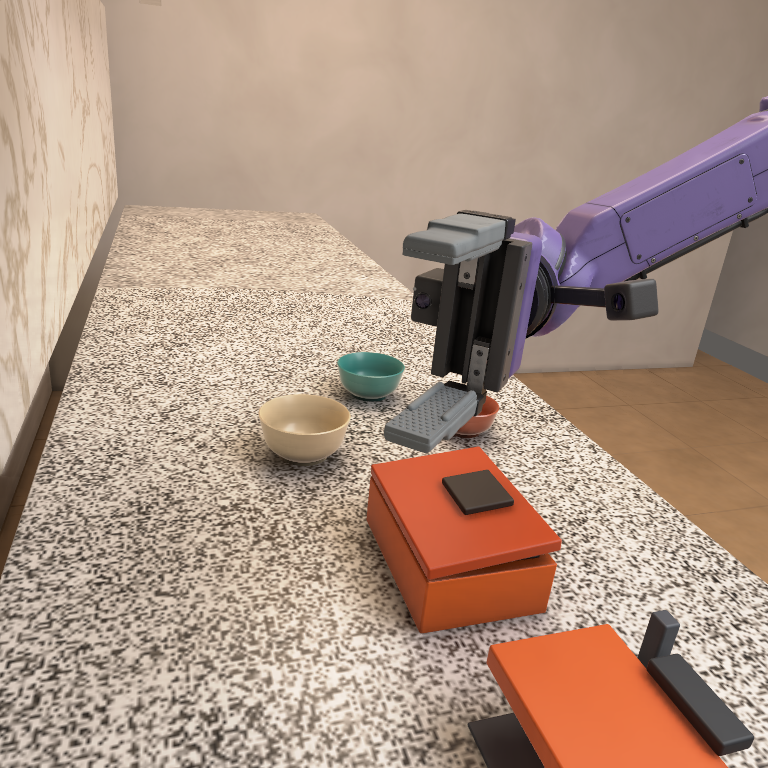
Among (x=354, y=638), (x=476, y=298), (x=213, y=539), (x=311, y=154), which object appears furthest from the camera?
(x=311, y=154)

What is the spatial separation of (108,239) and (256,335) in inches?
74.88

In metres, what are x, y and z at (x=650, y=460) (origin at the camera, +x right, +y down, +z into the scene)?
(1.130, 0.324, 2.732)

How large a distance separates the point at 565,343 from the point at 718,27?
65.53 inches

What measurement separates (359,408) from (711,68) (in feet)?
10.616

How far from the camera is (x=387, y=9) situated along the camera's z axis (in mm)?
2619

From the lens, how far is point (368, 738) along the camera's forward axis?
40.4 cm

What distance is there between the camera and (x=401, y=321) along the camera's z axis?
3.979 feet

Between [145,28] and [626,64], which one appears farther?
[626,64]

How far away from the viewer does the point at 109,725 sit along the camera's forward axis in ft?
1.301

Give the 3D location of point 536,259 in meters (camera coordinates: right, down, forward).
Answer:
(0.097, -0.079, 0.411)

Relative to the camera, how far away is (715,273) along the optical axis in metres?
3.669

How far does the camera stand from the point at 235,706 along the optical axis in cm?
41.7

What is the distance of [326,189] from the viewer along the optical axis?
283.3 cm

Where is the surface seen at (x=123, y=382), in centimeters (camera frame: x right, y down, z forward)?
(-34.6, -0.2, 85.5)

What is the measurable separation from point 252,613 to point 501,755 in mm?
205

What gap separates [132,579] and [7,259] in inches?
14.19

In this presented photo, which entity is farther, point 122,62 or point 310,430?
point 122,62

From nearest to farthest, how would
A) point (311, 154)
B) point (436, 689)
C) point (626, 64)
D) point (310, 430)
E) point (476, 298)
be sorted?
point (476, 298) < point (436, 689) < point (310, 430) < point (311, 154) < point (626, 64)

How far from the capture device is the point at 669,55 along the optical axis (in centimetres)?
306.0

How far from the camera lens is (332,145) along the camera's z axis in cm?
276.7

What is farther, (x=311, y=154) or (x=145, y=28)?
(x=311, y=154)

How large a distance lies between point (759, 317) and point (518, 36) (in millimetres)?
2632
